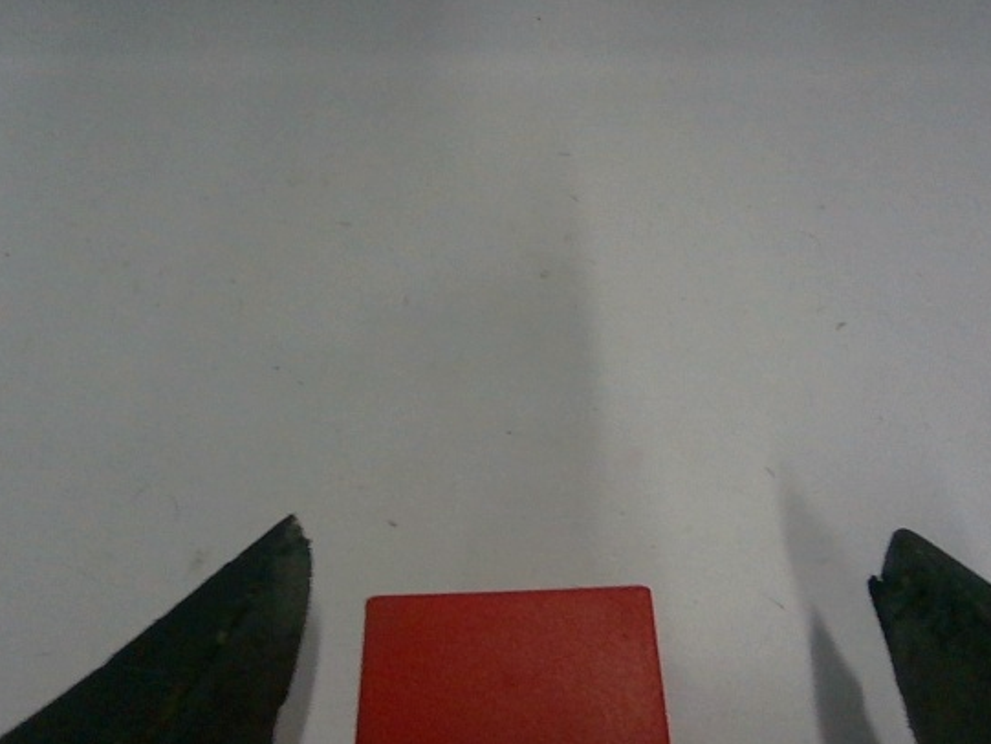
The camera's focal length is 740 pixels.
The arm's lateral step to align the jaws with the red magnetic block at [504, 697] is 1.2 cm to the left.
